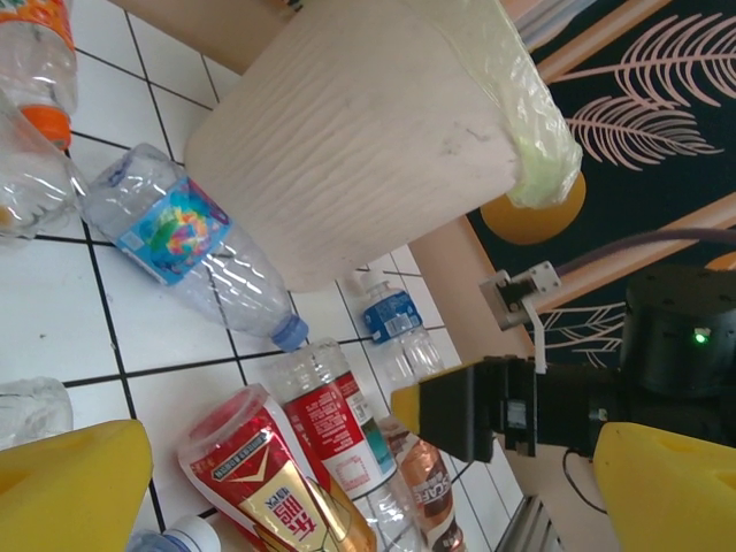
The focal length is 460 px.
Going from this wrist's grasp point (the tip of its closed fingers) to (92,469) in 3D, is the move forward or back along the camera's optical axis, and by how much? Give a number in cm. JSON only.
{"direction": "back", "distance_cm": 1.8}

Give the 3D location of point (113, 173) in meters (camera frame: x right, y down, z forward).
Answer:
(-0.160, -0.067, 0.286)

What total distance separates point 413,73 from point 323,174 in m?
0.102

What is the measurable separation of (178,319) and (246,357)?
0.222 feet

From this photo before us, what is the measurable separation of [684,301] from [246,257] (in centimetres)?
28.5

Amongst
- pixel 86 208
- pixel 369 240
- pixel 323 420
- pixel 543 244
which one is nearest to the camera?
pixel 86 208

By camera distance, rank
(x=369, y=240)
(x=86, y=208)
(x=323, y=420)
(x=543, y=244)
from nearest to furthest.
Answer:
(x=86, y=208) < (x=323, y=420) < (x=369, y=240) < (x=543, y=244)

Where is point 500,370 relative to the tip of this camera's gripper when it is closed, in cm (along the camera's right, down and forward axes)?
(8.3, 2.3, 19.0)

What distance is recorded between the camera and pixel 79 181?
27.1 centimetres

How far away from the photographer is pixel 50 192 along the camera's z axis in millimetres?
252

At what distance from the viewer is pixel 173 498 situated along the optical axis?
28.1 centimetres

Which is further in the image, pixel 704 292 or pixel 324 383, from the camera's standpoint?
pixel 324 383

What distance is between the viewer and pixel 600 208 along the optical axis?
748 millimetres

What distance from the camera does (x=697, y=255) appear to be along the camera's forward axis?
68.0 cm

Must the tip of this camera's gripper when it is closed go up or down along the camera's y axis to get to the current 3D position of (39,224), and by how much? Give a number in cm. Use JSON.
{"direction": "up", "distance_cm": 6.5}

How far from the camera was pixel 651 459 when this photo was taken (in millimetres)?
77

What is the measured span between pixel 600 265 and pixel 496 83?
551mm

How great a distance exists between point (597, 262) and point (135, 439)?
0.789 metres

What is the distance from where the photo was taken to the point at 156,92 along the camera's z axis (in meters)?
0.459

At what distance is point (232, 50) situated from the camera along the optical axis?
23.58 inches

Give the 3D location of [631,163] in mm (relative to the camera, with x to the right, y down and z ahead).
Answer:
(429, -185, 727)

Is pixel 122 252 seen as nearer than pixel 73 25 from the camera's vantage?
Yes

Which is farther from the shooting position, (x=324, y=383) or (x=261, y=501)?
(x=324, y=383)

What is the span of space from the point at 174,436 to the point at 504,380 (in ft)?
0.715

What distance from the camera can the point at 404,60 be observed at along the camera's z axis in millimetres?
309

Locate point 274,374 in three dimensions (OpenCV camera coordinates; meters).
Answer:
(-0.080, 0.084, 0.398)

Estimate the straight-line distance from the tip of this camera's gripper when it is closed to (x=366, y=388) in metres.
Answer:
0.427
